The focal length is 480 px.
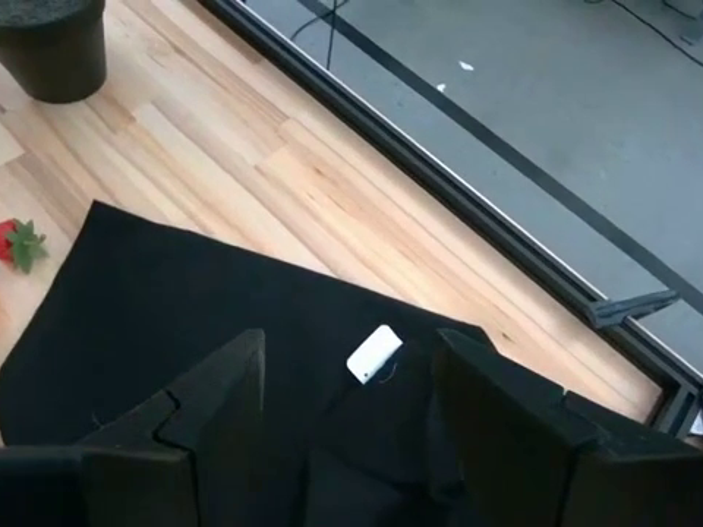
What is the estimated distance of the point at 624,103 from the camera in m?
1.961

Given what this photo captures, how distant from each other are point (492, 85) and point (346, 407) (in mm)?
1786

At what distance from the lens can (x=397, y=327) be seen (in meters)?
0.397

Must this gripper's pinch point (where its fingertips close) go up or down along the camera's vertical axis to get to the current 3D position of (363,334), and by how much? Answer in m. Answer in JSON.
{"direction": "down", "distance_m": 0.038}

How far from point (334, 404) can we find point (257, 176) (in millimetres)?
219

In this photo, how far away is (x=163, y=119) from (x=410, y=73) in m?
1.524

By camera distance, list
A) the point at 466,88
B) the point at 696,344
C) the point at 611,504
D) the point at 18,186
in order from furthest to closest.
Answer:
1. the point at 466,88
2. the point at 696,344
3. the point at 18,186
4. the point at 611,504

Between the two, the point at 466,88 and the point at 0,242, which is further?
the point at 466,88

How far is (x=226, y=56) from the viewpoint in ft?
1.647

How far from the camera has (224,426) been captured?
0.231 ft

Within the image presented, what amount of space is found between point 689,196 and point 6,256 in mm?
2074

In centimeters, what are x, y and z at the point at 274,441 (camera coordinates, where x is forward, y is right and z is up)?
(33.4, -5.5, -12.7)

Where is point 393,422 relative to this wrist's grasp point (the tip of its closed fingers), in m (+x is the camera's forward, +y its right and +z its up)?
(0.241, 0.028, -0.097)

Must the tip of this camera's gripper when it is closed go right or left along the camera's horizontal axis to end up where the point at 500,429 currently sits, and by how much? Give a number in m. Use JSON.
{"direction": "right", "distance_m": 0.023}

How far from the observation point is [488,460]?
0.278 ft

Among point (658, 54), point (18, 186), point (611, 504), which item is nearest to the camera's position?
point (611, 504)

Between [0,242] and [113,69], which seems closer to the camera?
[0,242]

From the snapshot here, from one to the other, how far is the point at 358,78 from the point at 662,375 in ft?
5.061

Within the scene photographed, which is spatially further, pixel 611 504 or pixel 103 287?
pixel 103 287

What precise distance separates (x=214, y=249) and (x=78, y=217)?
0.119 meters

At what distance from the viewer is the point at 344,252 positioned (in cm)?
42.3

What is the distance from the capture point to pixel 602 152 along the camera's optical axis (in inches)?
71.28

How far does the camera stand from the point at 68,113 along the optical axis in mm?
429

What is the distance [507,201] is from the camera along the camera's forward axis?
1.618 meters

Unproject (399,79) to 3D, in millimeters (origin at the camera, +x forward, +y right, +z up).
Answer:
(1777, 171, 677)

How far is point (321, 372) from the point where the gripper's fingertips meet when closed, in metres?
0.264

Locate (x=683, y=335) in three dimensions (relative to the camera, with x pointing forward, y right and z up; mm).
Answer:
(1523, 1001, -220)
